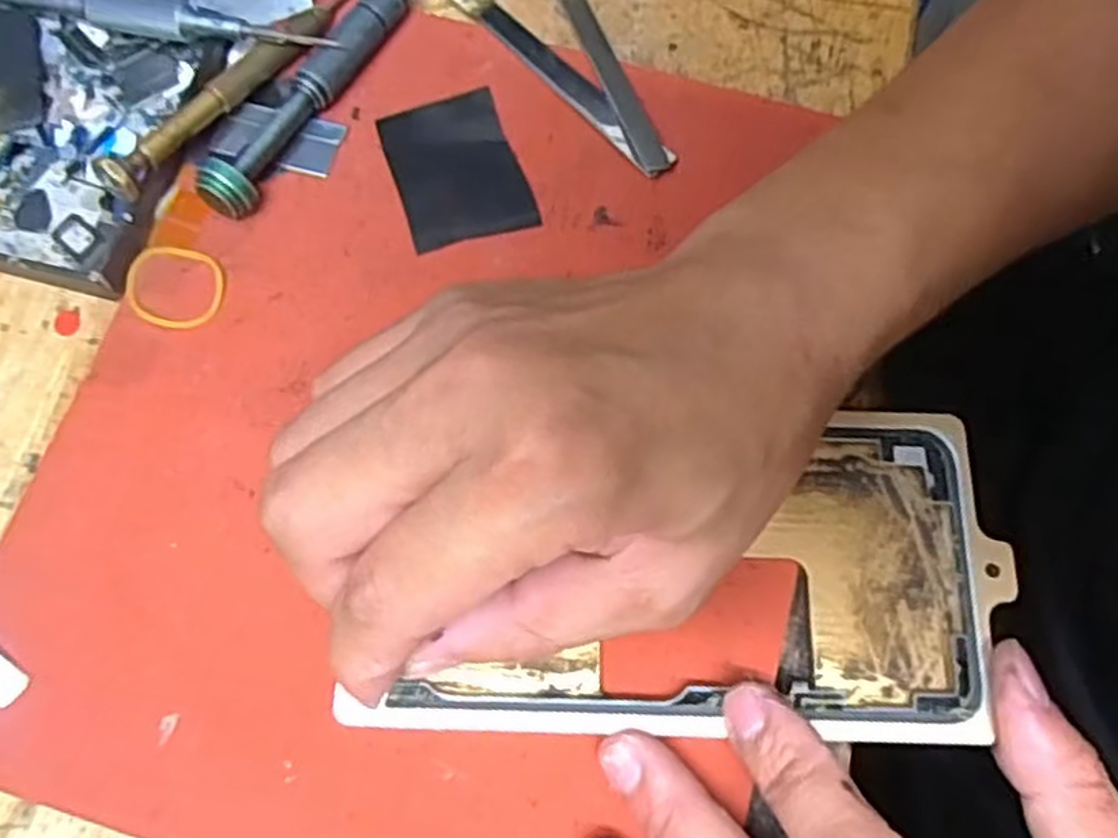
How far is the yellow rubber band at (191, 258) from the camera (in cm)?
25.6
